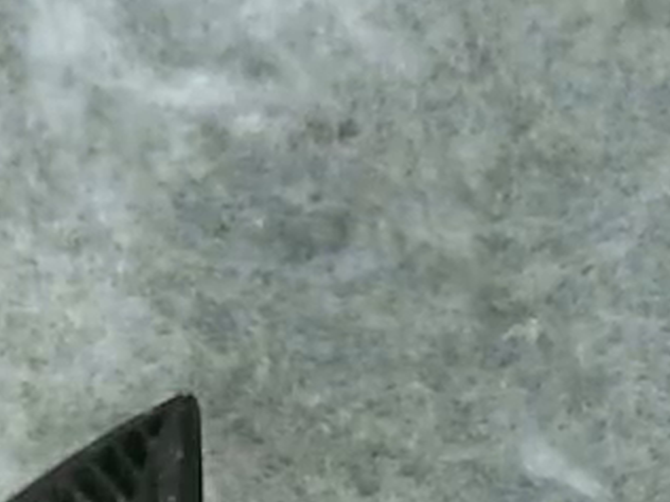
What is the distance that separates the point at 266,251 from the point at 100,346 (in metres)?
0.026

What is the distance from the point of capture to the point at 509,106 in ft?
0.428

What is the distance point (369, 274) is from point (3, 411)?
5.3 centimetres

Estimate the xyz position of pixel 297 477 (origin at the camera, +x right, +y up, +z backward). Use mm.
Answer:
(-5, -32, -135)

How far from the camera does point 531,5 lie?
128mm

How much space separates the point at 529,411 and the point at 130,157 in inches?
2.59

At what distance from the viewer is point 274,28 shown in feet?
0.403

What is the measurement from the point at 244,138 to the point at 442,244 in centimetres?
3.0

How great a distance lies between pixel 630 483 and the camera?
143mm

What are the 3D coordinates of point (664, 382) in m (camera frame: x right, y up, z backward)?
(0.046, -0.019, -0.141)

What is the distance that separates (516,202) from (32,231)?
65 millimetres

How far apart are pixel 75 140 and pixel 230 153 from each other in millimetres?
20

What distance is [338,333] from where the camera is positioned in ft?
0.433

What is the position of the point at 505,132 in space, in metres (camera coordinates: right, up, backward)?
(0.022, 0.016, -0.131)

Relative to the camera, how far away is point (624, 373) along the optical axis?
0.139 metres

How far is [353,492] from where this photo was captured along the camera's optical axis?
0.137m

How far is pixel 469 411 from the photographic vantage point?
0.137 m

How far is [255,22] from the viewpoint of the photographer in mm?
122
